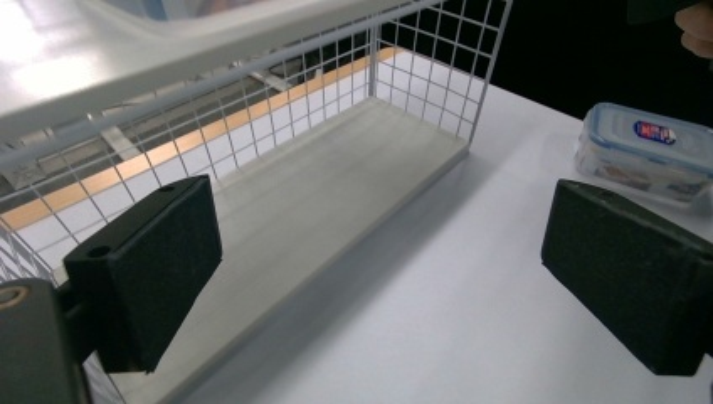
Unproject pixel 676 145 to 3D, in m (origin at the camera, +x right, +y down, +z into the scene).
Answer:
(0.321, -0.057, 0.363)

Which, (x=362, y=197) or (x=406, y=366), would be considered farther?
(x=362, y=197)

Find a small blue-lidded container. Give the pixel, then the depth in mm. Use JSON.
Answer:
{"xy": [643, 152], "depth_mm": 360}

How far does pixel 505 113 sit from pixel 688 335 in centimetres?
47.5

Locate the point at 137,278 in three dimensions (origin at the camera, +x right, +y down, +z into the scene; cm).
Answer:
(-3.9, 1.4, 6.4)

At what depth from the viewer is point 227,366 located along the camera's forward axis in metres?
0.25

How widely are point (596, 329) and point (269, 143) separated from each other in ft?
1.17

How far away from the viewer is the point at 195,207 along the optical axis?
84 millimetres

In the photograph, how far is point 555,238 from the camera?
93 mm

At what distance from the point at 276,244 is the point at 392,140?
18.8 centimetres

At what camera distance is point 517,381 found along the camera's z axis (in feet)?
0.83

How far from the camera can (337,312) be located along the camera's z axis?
0.28 m

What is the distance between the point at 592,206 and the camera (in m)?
0.08

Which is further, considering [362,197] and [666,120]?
[666,120]

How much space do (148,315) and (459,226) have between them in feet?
1.03

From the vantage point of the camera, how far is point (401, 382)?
0.25 meters

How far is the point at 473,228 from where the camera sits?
0.35m

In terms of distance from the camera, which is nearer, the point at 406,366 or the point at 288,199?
the point at 406,366
